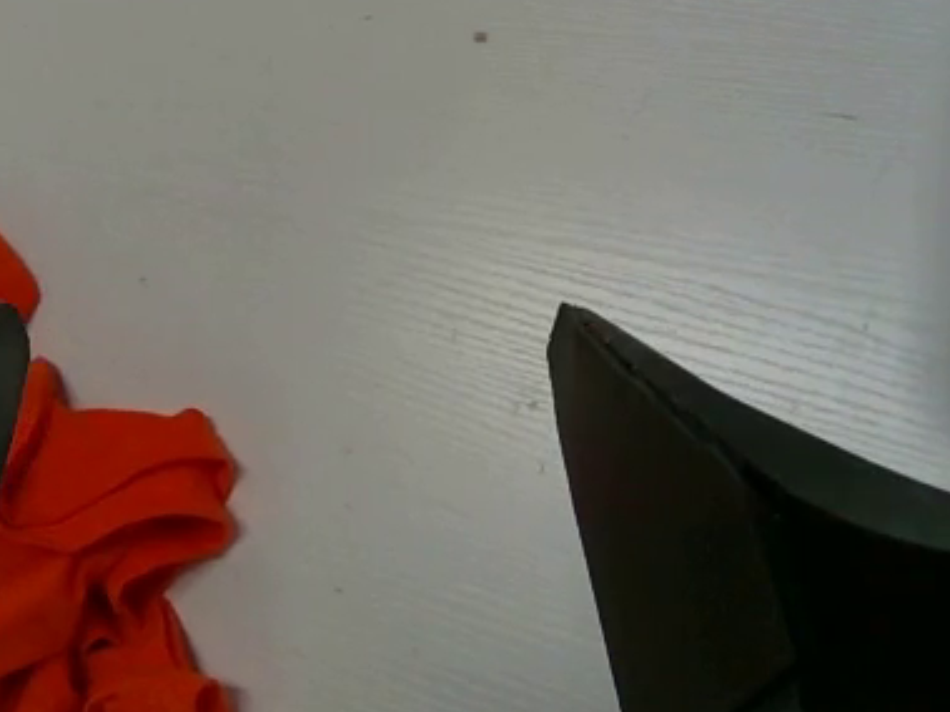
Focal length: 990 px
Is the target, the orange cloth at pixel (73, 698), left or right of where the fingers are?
Left
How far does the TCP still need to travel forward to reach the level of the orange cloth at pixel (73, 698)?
0.4 inches
